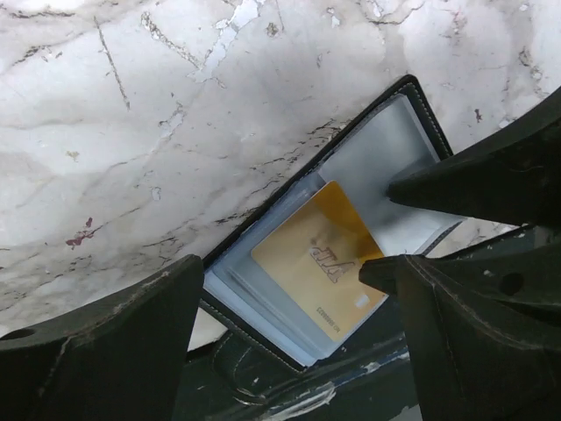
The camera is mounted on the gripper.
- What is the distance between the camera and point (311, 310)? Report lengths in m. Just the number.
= 0.204
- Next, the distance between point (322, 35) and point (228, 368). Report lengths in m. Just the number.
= 0.179
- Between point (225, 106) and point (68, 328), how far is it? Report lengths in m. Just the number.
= 0.111
